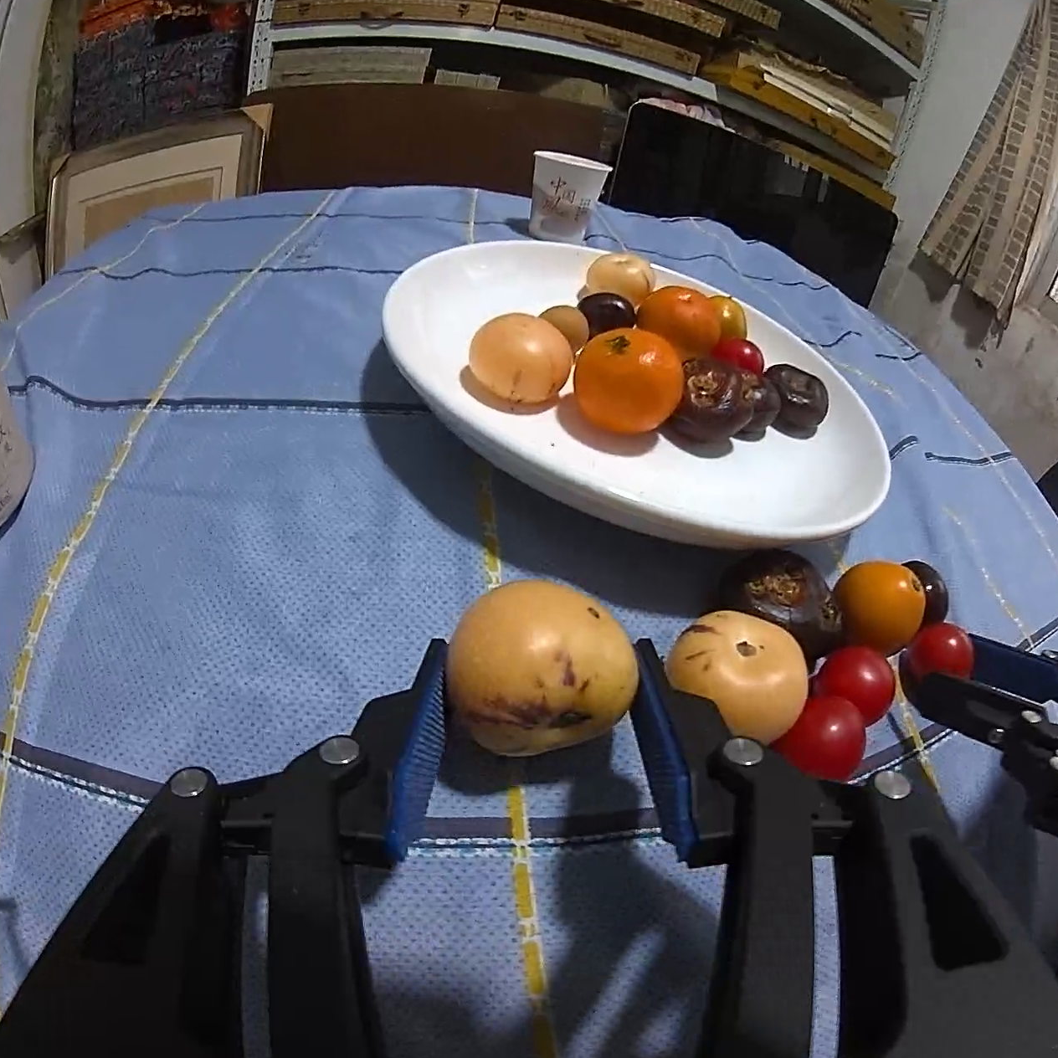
> If you stretched a string from the white oval plate at (757, 502) straight to the yellow speckled fruit at (541, 665), how long would it be?
a: 0.092 m
b: 0.233 m
c: 0.147 m
c: 0.147 m
> Would you mind estimating how wide the yellow speckled fruit is?
a: 0.057 m
b: 0.027 m
c: 0.039 m
d: 0.018 m
c: 0.039 m
> Order the yellow speckled fruit and the white oval plate by distance to the camera: which is closest?
a: the white oval plate
b: the yellow speckled fruit
b: the yellow speckled fruit
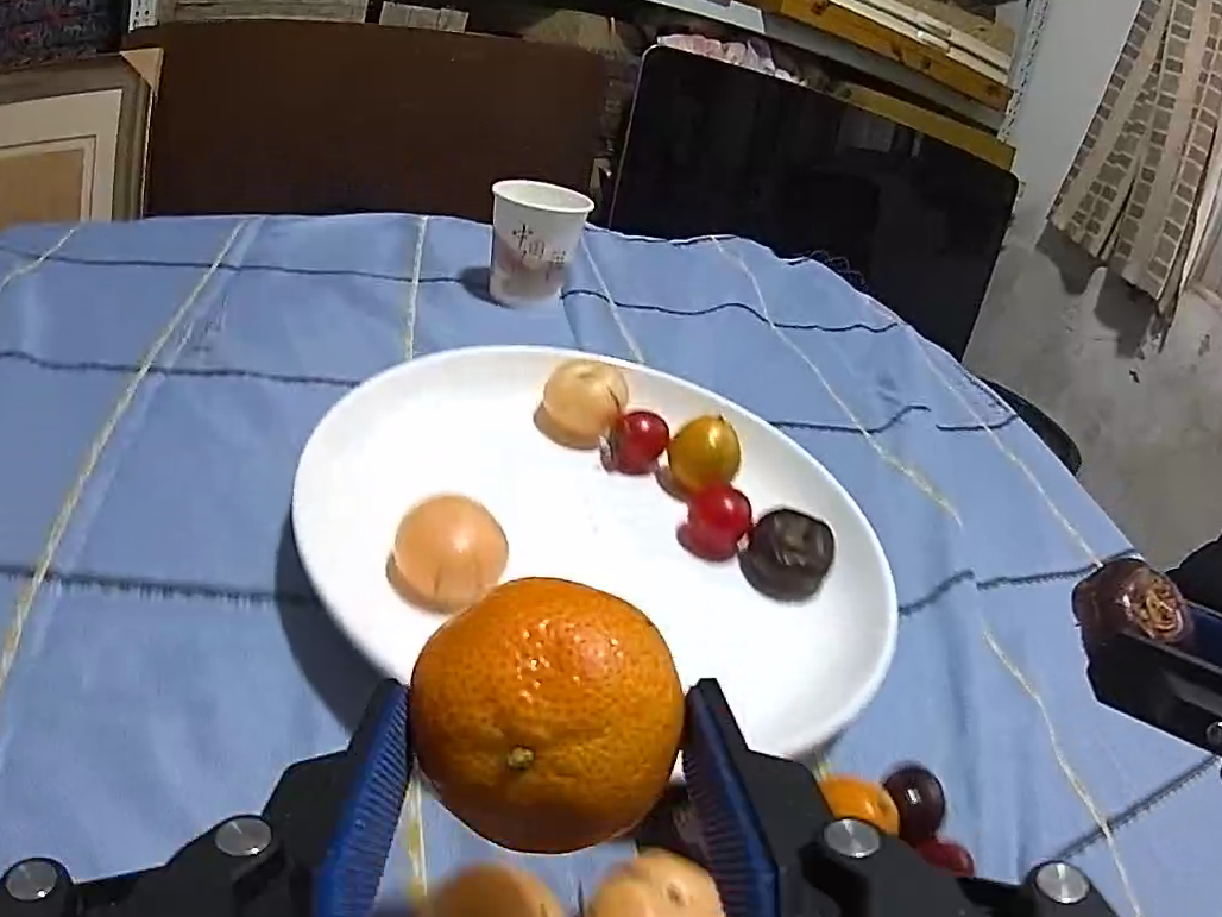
> If you stretched a string from the paper cup at (540, 239) straight to the white plate at (438, 448), how long would it be?
a: 0.101 m
b: 0.461 m
c: 0.215 m
c: 0.215 m
> Would you mind estimating how wide the paper cup is?
a: 0.035 m
b: 0.106 m
c: 0.020 m
d: 0.061 m
d: 0.061 m
> Order the paper cup and the white plate by distance to the camera: which is closest?
a: the white plate
b: the paper cup
a: the white plate
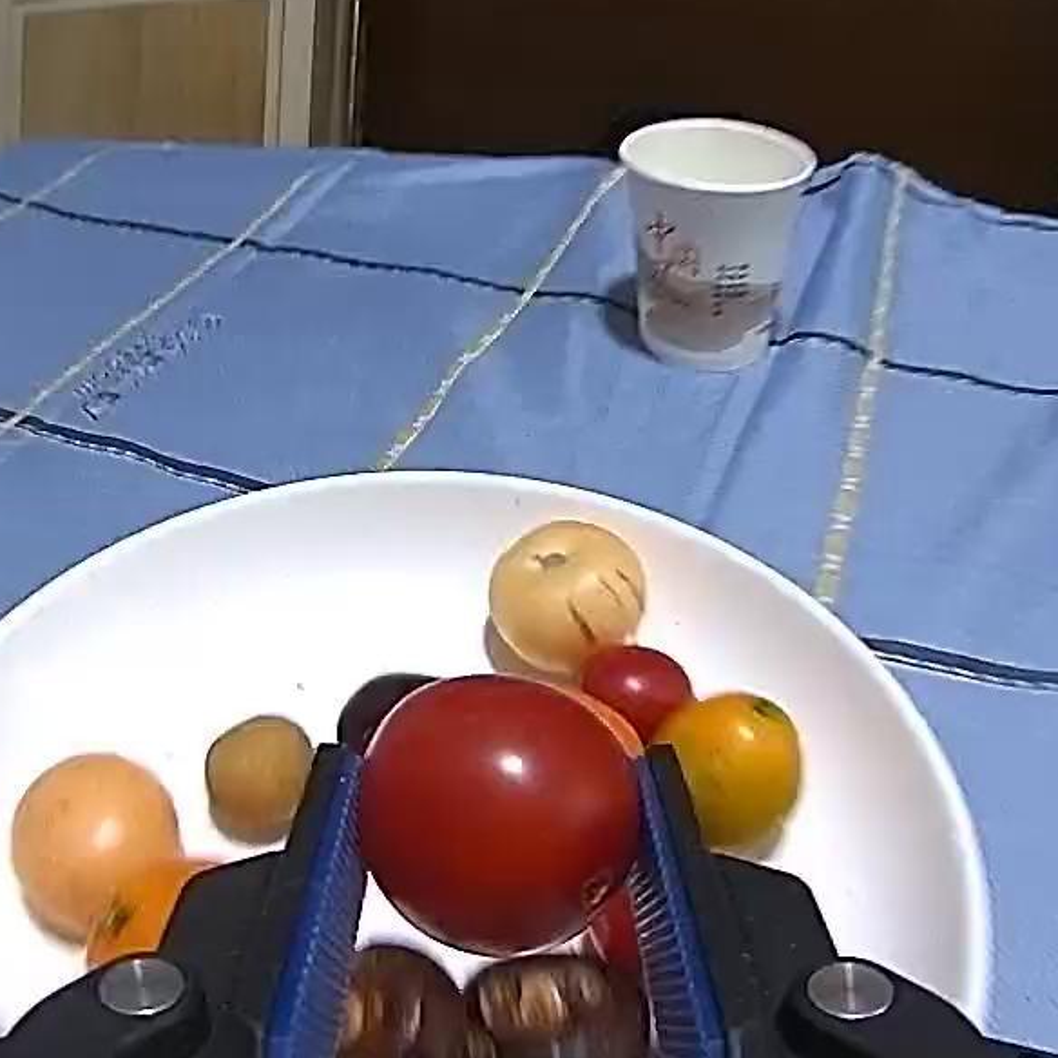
> If you stretched a string from the red tomato at (504, 814) straight to the white plate at (912, 823), how long would it be?
a: 0.162 m
b: 0.296 m
a: 0.162 m
> Order the red tomato and the white plate by distance to the camera: which is closest?
a: the white plate
b: the red tomato
b: the red tomato
